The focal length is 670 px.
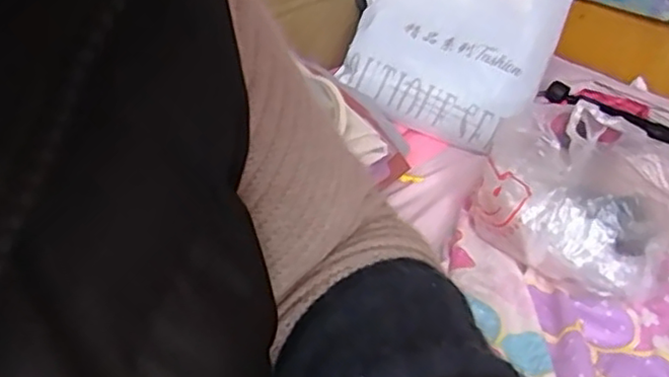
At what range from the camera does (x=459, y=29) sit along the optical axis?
99.9 centimetres

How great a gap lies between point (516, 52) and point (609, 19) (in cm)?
46.7

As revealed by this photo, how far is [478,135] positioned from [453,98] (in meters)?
0.068

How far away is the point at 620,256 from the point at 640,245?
0.026m

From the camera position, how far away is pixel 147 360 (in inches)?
5.38

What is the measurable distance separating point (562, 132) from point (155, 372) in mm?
743

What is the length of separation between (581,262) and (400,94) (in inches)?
15.40

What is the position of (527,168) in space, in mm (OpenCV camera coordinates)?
(215, -22, 741)

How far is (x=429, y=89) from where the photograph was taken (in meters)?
0.973

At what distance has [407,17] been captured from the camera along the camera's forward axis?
102.1 centimetres

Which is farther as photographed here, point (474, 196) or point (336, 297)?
point (474, 196)

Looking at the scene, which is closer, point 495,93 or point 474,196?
point 474,196

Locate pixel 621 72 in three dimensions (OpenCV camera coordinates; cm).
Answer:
(59.3, -24.0, 136.4)

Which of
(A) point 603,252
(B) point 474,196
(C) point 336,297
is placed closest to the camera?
(C) point 336,297

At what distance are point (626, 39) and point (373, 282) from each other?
124.5 centimetres

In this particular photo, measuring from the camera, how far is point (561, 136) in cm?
80.6

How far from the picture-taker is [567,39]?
1.428m

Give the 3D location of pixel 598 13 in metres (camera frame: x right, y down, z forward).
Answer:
(0.532, -0.352, 1.328)

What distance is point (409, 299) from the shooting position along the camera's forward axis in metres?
0.243

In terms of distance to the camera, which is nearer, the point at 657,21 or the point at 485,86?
the point at 485,86

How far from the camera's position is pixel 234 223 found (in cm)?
17.4

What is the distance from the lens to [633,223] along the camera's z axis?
72.8 centimetres

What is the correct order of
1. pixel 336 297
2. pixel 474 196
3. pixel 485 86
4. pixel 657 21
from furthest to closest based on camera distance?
pixel 657 21 → pixel 485 86 → pixel 474 196 → pixel 336 297
